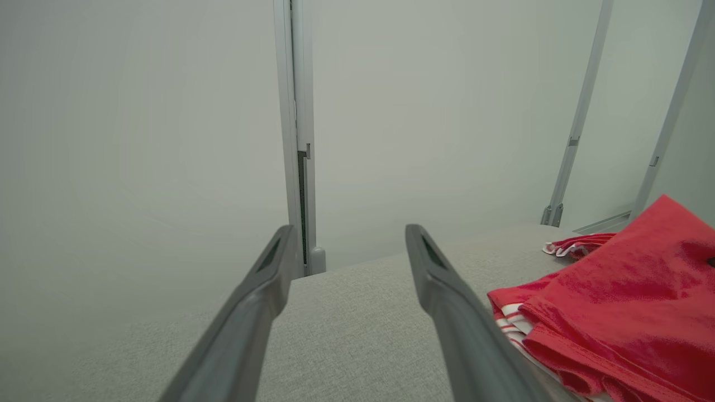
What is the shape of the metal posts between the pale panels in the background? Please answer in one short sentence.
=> The metal posts are long, straight and narrow.
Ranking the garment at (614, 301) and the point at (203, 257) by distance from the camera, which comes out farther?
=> the point at (203, 257)
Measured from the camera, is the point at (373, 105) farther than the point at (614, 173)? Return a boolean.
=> false
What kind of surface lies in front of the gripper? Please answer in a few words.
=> A flat, light grey, speckled surface
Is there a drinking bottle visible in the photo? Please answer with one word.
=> No
